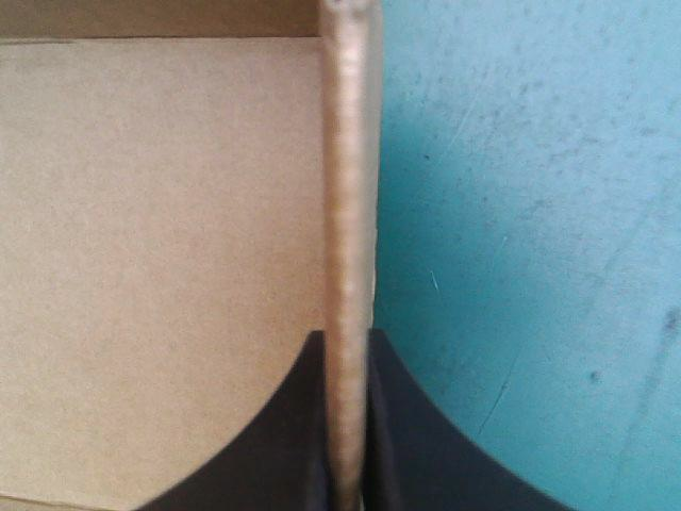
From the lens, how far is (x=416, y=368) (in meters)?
0.243

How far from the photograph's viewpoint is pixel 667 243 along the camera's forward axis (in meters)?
0.212

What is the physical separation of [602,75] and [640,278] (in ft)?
0.274

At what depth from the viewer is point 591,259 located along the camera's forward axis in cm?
22.0

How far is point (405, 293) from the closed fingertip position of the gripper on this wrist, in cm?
12.3

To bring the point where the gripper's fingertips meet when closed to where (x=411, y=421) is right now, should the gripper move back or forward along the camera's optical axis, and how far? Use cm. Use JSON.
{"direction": "back", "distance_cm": 4.1}

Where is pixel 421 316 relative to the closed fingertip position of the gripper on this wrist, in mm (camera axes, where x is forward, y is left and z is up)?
(118, -36, -7)

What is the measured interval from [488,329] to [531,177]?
6.9 cm

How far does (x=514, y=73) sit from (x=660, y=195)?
76 millimetres

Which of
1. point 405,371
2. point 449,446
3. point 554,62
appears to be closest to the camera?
point 449,446

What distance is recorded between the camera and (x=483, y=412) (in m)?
0.237

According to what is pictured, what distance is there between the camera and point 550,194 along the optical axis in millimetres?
222

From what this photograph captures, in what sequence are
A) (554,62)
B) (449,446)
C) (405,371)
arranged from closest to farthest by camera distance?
(449,446) < (405,371) < (554,62)

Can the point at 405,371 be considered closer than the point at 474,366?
Yes

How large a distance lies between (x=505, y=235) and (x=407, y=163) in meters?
0.053

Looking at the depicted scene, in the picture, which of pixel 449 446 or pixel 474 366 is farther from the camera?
pixel 474 366

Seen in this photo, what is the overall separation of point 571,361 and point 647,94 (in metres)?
0.113

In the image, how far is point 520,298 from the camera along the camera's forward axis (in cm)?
22.9

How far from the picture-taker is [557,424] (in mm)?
229

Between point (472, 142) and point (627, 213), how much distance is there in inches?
2.67

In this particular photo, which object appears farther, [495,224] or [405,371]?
[495,224]

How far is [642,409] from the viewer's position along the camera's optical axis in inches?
8.63

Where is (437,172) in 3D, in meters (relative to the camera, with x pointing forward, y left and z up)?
(0.233, -0.043, 0.026)

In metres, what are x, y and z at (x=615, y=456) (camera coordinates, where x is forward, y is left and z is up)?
(0.223, -0.116, -0.095)

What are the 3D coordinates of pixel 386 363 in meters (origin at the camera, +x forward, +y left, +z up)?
(0.101, -0.009, -0.025)

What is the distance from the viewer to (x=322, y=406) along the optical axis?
3.38 inches

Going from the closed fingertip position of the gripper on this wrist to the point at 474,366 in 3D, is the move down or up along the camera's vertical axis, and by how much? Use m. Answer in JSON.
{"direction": "down", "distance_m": 0.029}
